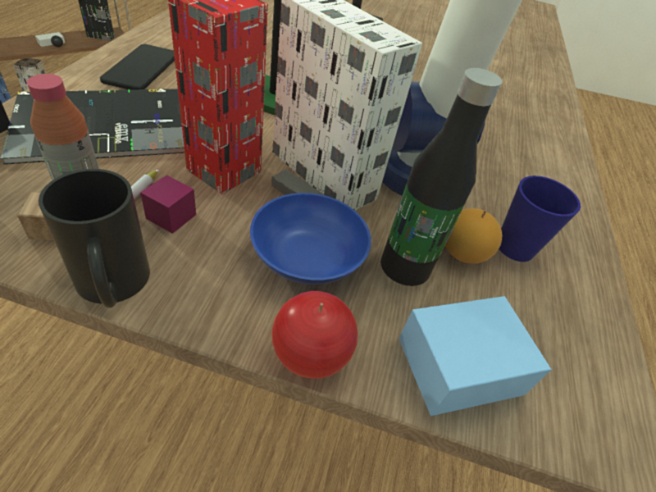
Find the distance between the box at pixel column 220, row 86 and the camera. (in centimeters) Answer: 45.6
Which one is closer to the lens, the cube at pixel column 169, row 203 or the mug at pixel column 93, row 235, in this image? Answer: mug
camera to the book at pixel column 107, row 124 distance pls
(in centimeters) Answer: 60.8
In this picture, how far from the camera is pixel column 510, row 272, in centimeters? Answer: 53.5
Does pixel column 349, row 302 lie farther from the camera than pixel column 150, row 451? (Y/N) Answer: N
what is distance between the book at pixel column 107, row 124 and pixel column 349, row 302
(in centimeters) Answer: 42.0
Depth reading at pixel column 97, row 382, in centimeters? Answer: 109.0
